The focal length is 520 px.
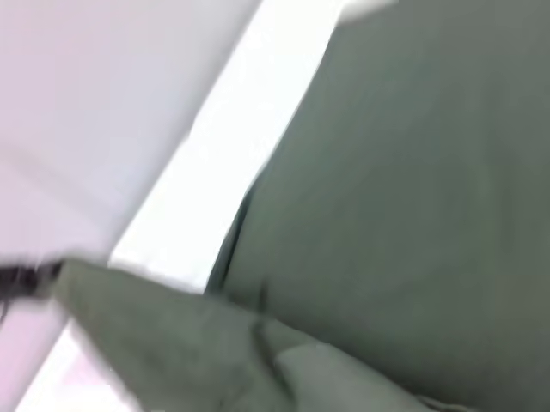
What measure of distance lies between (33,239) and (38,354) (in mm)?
194

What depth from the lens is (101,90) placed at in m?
0.93

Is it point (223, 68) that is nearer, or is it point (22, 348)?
point (22, 348)

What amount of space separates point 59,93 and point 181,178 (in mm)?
246

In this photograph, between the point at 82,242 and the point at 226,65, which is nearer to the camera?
the point at 82,242

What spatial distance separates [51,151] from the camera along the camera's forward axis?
879mm

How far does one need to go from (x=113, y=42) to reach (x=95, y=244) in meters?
0.36

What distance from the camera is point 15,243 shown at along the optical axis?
0.85 m

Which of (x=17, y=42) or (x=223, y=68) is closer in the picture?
(x=17, y=42)

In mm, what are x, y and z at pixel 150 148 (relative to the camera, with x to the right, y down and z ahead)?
(-243, -112, 982)

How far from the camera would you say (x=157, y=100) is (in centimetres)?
98.8

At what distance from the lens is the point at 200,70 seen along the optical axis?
1.04 meters

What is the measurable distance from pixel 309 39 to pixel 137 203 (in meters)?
0.43

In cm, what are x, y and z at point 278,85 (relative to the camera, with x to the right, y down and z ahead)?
(-0.2, -19.3, 82.3)

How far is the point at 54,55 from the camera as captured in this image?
2.878 feet

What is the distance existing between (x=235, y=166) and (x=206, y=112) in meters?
0.27

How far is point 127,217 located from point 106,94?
0.22 metres

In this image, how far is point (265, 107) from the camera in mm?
810

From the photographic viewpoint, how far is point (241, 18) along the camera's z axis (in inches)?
42.91

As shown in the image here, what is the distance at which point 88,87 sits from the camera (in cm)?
91.2

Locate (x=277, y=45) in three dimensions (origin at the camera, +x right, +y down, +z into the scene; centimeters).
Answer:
(-0.5, -28.5, 92.2)
